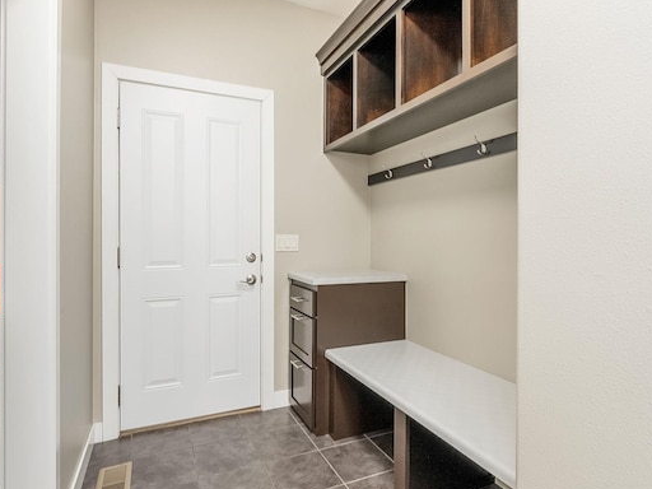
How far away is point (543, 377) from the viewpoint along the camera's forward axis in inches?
34.9

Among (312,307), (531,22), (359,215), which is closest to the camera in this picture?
(531,22)

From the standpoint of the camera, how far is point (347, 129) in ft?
8.86

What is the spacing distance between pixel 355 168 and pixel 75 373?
2140 mm

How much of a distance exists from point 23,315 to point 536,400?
1657 mm

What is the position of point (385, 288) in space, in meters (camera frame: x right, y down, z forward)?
(0.38, 0.28, 2.35)

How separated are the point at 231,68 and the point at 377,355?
2.08 metres

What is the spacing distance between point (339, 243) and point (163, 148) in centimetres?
136

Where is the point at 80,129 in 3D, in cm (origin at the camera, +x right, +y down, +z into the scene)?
(-121, -57, 184)

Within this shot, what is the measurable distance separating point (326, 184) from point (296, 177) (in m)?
0.24

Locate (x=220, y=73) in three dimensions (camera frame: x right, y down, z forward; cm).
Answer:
(-70, -114, 244)

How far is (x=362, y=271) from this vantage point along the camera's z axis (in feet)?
8.51

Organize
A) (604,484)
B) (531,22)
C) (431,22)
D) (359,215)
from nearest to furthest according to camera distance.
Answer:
(604,484)
(531,22)
(431,22)
(359,215)

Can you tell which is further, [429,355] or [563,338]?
[429,355]

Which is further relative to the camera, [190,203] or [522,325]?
[190,203]

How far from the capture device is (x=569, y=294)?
0.83 metres

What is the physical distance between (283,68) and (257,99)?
321 mm

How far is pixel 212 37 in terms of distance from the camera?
7.93 ft

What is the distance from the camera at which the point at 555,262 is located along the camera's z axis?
859 mm

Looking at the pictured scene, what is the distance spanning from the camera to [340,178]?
279 centimetres

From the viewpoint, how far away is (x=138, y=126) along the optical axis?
2.26 m

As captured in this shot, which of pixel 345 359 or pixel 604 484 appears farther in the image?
pixel 345 359

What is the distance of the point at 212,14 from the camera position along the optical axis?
2.41 meters
